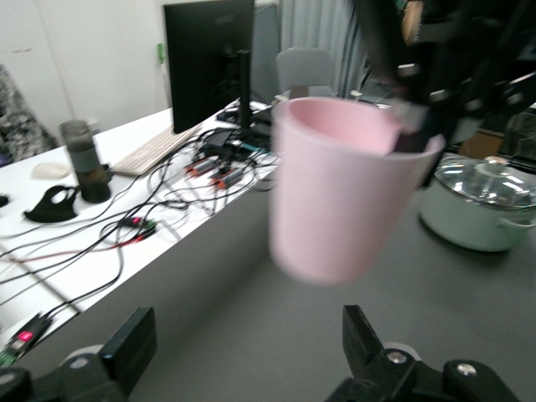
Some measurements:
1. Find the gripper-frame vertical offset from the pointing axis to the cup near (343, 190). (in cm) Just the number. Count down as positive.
-6.7
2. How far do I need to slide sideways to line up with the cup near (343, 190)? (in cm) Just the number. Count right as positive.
6.0
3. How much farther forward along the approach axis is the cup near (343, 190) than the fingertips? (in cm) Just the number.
6.1
